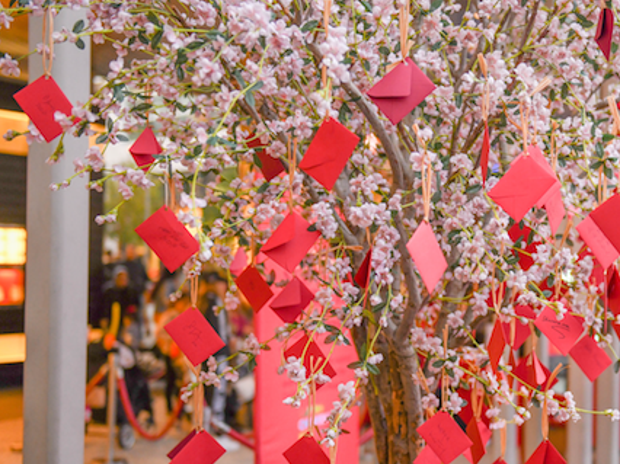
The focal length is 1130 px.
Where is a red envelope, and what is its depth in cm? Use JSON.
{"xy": [524, 184], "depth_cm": 182.5}
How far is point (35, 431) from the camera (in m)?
2.432
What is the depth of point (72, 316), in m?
2.436
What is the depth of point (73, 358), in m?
2.442
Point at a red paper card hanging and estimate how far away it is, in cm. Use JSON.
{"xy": [44, 105], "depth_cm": 187.8}
